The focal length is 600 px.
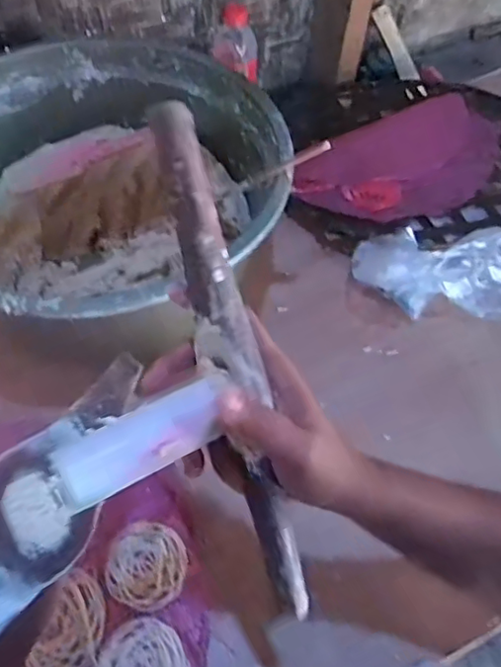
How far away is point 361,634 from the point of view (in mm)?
522

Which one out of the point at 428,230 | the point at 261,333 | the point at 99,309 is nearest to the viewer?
the point at 261,333

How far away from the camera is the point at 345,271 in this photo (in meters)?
0.742

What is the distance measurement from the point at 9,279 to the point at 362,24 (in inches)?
25.77

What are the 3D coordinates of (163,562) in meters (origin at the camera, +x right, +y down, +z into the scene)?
(-0.077, 0.203, 0.535)

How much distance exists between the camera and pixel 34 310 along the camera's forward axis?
0.497 metres

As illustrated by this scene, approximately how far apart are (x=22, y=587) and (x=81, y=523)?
5.1 cm

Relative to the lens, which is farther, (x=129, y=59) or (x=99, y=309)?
(x=129, y=59)

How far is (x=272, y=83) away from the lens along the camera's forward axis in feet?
3.406

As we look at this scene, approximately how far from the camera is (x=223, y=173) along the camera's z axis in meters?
0.719

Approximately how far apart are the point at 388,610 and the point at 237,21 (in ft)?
2.469

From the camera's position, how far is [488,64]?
3.845ft

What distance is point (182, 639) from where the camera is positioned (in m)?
0.510

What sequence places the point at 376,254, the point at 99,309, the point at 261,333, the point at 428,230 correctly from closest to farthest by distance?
the point at 261,333
the point at 99,309
the point at 376,254
the point at 428,230

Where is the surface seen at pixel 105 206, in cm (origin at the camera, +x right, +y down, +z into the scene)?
(-18.3, -16.1, 74.8)

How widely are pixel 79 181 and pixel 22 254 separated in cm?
11.7

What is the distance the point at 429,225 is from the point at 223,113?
289mm

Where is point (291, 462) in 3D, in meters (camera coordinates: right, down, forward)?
(0.021, 0.067, 0.313)

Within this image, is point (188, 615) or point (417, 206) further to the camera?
point (417, 206)

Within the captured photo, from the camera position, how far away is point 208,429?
31.0cm

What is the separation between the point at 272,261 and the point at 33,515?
0.498 meters

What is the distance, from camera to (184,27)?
0.885 meters

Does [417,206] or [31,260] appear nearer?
[31,260]
